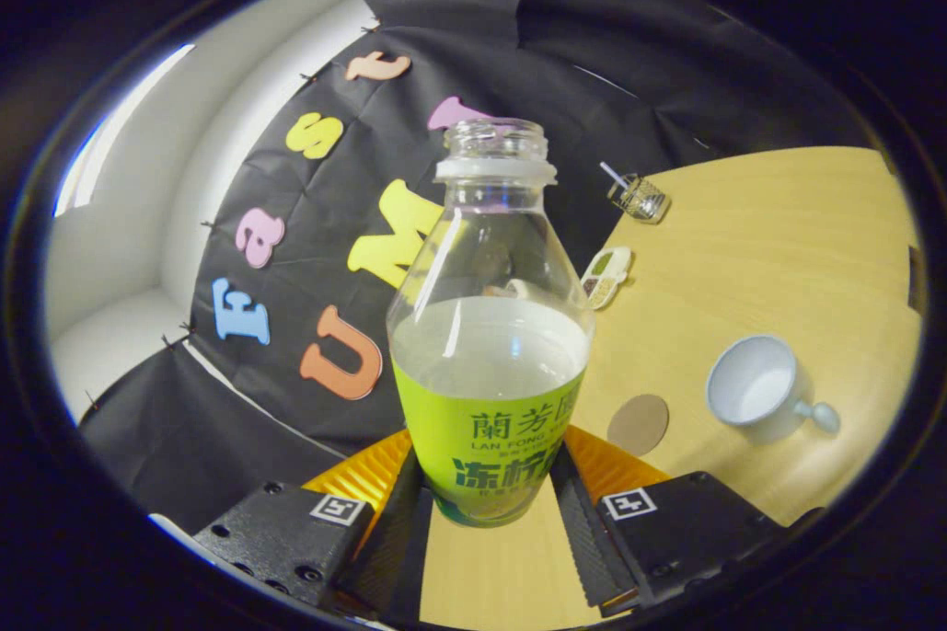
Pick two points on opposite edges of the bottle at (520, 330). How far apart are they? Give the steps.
Actual size ~ 5.8 cm
Edges: (397, 292), (589, 352)
Apparent size = sqrt((589 - 397)**2 + (352 - 292)**2) = 201 px
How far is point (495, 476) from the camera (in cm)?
8.5
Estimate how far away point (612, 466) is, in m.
0.090
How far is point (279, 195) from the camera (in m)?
0.742
